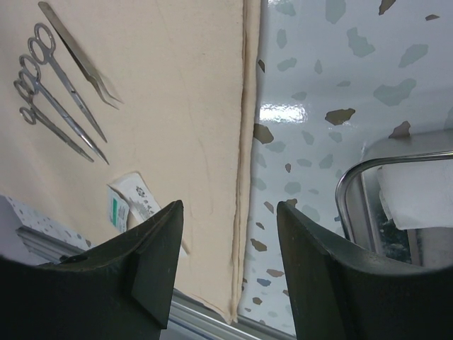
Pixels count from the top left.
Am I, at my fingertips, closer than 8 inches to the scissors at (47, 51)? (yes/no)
no
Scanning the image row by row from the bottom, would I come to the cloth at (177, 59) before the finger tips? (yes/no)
no
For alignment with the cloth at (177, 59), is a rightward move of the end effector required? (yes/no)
no
